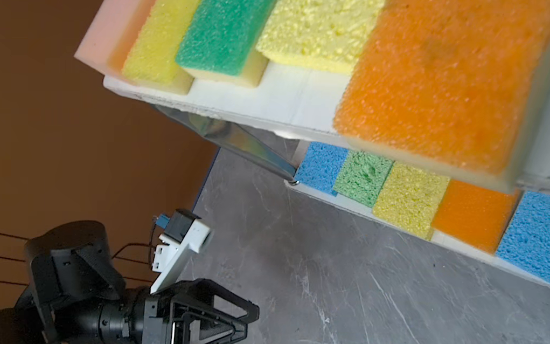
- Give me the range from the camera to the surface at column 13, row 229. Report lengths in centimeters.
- It's about 67.8 centimeters away.
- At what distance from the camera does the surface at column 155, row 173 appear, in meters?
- 0.815 meters.
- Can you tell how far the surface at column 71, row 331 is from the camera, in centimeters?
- The surface at column 71, row 331 sits about 41.4 centimeters away.
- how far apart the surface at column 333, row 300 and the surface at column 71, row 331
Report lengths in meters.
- Estimated: 0.315 meters.
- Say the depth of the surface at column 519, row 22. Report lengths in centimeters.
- It's about 10.9 centimeters away.
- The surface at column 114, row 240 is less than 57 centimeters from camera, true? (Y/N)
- N
